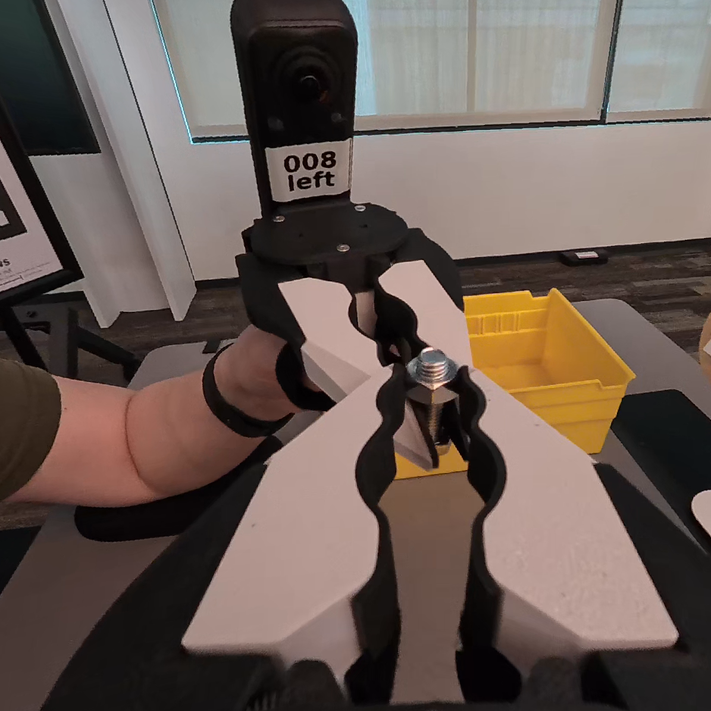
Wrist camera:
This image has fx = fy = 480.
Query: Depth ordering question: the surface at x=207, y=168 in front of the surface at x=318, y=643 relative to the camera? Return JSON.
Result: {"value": false}
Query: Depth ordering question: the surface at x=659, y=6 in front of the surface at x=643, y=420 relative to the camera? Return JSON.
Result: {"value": false}
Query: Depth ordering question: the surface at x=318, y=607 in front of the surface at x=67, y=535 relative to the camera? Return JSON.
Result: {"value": true}
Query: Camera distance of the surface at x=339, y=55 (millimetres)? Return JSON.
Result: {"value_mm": 202}
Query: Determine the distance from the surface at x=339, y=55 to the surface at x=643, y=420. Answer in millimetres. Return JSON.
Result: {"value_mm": 482}
